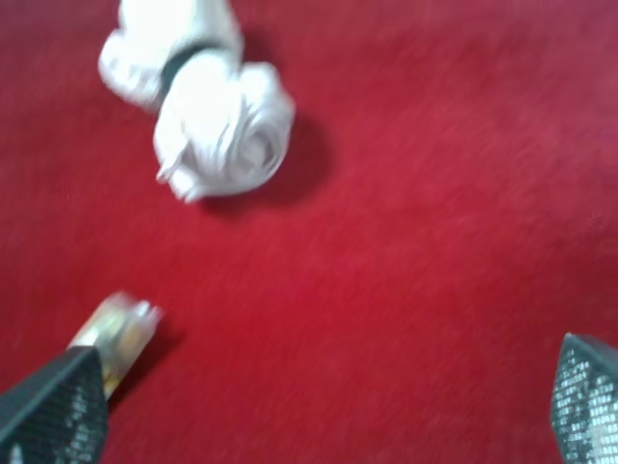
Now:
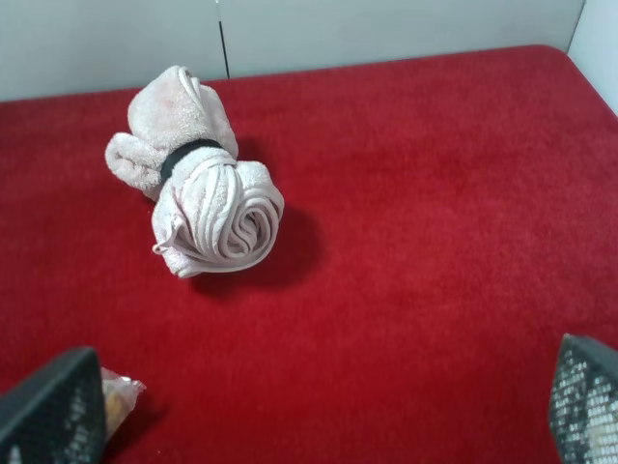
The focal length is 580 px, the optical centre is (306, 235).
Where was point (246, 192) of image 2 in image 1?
[250, 111]
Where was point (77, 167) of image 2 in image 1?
[72, 73]
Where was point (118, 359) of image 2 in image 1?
[134, 283]
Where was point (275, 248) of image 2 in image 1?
[285, 161]
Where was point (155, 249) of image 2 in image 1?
[160, 177]
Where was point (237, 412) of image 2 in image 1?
[252, 333]
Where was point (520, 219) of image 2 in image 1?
[546, 117]
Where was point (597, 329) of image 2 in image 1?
[617, 239]
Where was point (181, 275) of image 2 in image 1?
[188, 199]
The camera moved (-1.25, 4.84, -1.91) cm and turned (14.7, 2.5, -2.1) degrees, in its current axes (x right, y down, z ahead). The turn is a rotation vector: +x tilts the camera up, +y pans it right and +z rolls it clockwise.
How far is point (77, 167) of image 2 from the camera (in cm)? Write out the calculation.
Same point in image 1: (72, 73)
Lens distortion: small
Corrected for the turn = (72, 73) rotated by (-14.7, -2.5, 2.1) degrees = (55, 216)
Disparity in y = 216 − 167 = 49 px
Pixels from centre = 216 − 235 = -19 px
Depth = (focal length × move down − pixels from centre × move ahead) / disparity = (580 × 4.84 − (-19) × (-1.91)) / 49 = (2807.2 − 36.29) / 49 = 2770.91 / 49 = 56.5 cm
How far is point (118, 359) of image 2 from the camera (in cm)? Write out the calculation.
Same point in image 1: (134, 283)
Lens distortion: small
Corrected for the turn = (134, 283) rotated by (-14.7, -2.5, 2.1) degrees = (91, 434)
Disparity in y = 434 − 359 = 75 px
Pixels from centre = 434 − 235 = 199 px
Depth = (focal length × move down − pixels from centre × move ahead) / disparity = (580 × 4.84 − 199 × (-1.91)) / 75 = (2807.2 − (-380.09)) / 75 = 3187.29 / 75 = 42.5 cm
